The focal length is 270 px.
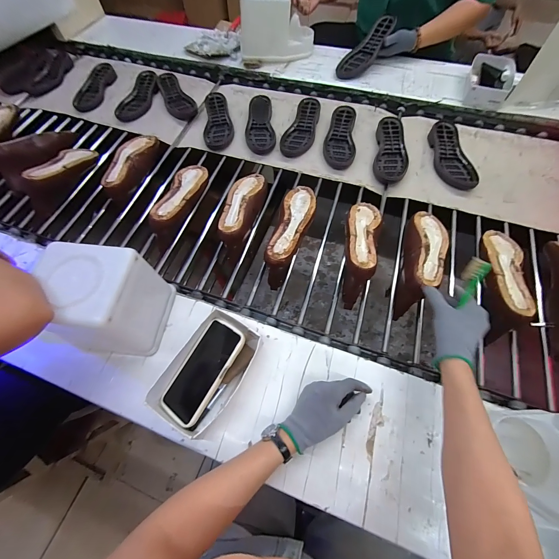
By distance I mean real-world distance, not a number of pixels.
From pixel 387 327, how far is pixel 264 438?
322mm

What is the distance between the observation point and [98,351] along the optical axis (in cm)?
52.3

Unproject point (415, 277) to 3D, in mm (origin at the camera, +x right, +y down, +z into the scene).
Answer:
(266, -4, 536)

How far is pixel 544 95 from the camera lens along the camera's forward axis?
0.793m

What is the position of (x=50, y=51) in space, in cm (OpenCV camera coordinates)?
(-97.2, -96.8, 116.4)

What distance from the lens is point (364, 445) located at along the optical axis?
1.437 feet

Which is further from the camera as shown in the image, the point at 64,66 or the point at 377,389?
the point at 64,66

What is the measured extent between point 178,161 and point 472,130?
89.7cm

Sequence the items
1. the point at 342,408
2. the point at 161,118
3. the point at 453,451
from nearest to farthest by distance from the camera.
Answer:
the point at 453,451, the point at 342,408, the point at 161,118

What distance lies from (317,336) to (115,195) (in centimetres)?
65.3

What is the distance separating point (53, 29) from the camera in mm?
1172

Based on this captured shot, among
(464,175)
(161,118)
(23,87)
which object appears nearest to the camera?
(464,175)

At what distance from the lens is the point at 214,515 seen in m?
0.326

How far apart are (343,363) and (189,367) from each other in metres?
0.277

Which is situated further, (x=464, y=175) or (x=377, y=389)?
(x=464, y=175)

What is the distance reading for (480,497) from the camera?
11.60 inches

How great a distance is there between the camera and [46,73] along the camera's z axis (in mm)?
1119

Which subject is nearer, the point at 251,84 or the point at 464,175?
the point at 464,175

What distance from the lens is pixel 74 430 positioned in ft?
2.738

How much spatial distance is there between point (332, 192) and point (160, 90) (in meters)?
0.759

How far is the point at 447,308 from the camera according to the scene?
17.76 inches

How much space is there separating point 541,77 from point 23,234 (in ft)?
4.698

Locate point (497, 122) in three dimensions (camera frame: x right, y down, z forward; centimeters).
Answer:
(67.1, -48.4, 84.4)
